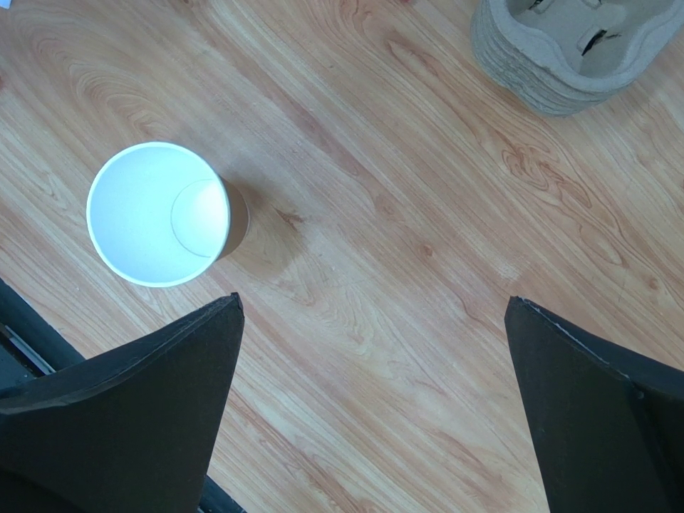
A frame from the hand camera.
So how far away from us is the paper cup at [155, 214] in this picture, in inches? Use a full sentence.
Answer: Looking through the camera, the paper cup at [155, 214] is about 14.0 inches away.
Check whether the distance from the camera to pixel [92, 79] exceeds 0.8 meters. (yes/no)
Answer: No
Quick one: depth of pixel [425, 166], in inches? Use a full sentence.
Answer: The z-distance from the camera to pixel [425, 166] is 14.2 inches.
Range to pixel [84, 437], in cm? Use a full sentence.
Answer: From the viewpoint of this photo, pixel [84, 437] is 7.4 centimeters away.
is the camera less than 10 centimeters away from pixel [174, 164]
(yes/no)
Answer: No
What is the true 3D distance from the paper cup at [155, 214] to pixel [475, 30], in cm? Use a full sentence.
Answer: Taking depth into account, the paper cup at [155, 214] and pixel [475, 30] are 26.4 centimeters apart.
